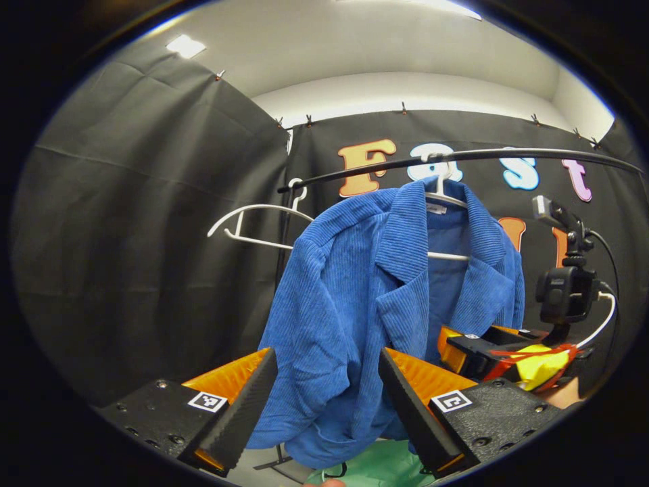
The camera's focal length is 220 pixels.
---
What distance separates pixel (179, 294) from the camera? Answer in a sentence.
I'd say 543 millimeters.

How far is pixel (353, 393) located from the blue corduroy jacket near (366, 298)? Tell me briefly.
Best guess: 155 millimeters.

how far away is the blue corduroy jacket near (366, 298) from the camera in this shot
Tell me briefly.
Estimated at 250 millimeters.

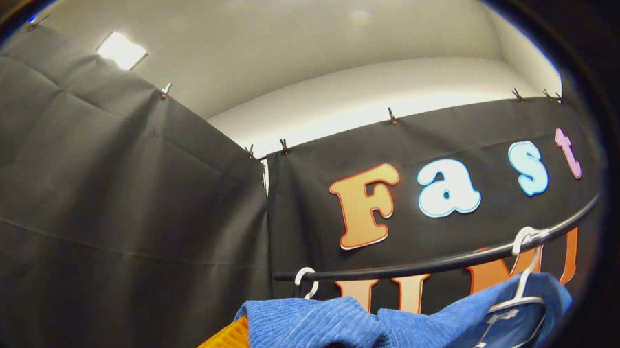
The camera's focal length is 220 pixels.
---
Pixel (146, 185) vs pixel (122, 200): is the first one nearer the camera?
No.

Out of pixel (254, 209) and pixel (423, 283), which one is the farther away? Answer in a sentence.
That's pixel (254, 209).

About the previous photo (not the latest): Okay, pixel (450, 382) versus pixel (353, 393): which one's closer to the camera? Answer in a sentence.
That would be pixel (450, 382).

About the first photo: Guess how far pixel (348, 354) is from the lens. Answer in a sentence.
The camera is 226 millimeters from pixel (348, 354).

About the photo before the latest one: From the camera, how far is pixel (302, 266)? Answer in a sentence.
That's 233 millimeters.

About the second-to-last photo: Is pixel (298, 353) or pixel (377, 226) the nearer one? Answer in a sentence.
Pretty sure it's pixel (298, 353).

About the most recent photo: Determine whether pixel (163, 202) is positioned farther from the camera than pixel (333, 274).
Yes.

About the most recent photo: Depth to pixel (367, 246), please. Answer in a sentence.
Pixel (367, 246) sits about 681 millimeters away.

